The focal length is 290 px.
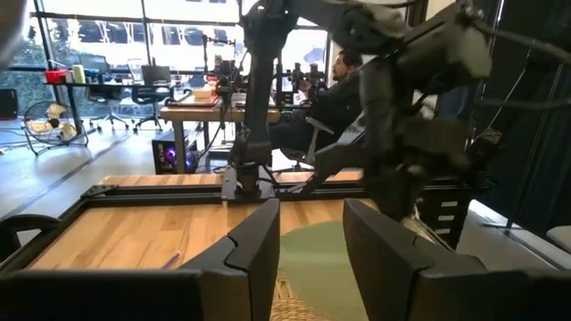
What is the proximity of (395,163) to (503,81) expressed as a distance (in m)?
2.682

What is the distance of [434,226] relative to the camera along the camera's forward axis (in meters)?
0.819

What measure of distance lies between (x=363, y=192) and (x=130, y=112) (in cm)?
472.7

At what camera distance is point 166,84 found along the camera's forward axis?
4.461 m

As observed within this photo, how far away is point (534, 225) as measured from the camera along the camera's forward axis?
7.237ft

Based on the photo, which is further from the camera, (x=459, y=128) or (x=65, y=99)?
(x=65, y=99)

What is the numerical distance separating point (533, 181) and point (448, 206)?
2001 mm

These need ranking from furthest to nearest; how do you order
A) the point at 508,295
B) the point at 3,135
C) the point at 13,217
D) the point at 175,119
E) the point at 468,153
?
1. the point at 3,135
2. the point at 175,119
3. the point at 468,153
4. the point at 13,217
5. the point at 508,295

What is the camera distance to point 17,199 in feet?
8.754

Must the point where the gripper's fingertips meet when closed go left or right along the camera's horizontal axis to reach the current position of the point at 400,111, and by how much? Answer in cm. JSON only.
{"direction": "right", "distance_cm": 11.2}

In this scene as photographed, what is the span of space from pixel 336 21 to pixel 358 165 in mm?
180

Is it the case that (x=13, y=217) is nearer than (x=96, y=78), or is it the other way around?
(x=13, y=217)

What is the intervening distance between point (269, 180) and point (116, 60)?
15.298 feet

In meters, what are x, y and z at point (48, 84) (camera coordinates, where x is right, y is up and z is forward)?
(-3.469, 1.152, 4.145)

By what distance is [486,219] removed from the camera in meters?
2.492

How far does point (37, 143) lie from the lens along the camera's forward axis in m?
4.114

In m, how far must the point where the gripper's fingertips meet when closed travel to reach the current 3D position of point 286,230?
0.519

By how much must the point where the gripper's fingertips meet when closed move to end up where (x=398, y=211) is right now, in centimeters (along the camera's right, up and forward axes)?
(11.7, -3.6, 22.1)

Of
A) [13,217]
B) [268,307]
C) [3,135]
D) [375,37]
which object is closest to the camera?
[268,307]

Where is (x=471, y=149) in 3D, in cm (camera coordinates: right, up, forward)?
(50.1, 3.9, 78.1)

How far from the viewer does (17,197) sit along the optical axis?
268.7cm

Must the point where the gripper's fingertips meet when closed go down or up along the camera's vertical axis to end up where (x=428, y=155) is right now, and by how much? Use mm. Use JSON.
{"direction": "up", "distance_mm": 27}

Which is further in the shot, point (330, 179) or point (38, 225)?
point (330, 179)

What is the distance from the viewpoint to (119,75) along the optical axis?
437.3 centimetres

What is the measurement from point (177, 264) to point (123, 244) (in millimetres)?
135

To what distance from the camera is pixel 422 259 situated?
6.2 centimetres

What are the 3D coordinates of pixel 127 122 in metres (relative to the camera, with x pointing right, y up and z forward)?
(-2.570, 0.656, 4.595)
